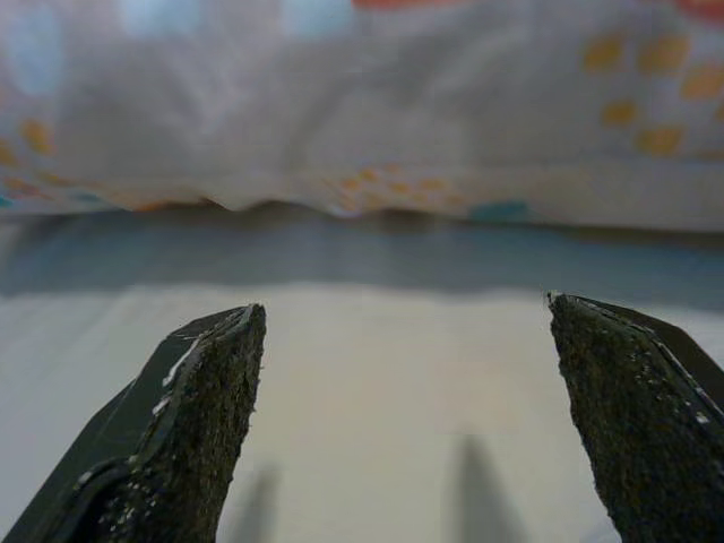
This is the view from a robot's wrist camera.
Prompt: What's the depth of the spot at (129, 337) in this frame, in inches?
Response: 10.0 inches.

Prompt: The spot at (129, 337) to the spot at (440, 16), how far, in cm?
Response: I get 22.3 centimetres.

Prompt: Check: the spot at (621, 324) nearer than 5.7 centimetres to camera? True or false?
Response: False

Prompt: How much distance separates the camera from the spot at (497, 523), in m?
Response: Approximately 0.149 metres.

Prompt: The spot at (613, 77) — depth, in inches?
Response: It's roughly 5.3 inches from the lens.

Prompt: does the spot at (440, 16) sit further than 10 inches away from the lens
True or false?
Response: False

